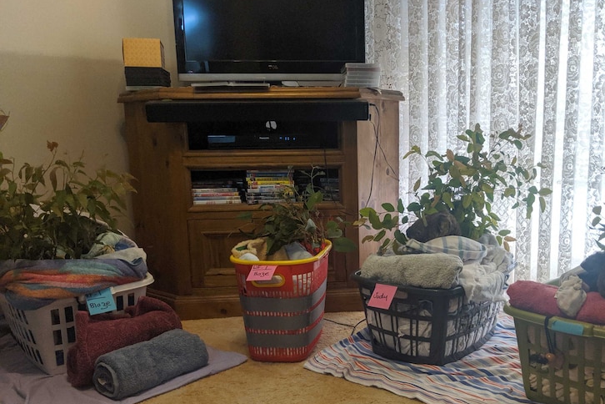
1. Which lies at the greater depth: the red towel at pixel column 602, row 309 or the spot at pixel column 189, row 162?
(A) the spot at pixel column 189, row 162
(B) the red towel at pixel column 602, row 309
(A) the spot at pixel column 189, row 162
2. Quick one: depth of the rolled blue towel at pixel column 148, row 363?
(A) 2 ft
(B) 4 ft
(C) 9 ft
(C) 9 ft
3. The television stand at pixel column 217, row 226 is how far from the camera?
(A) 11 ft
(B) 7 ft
(A) 11 ft
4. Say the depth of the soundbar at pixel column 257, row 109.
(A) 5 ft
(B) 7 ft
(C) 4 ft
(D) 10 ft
(D) 10 ft
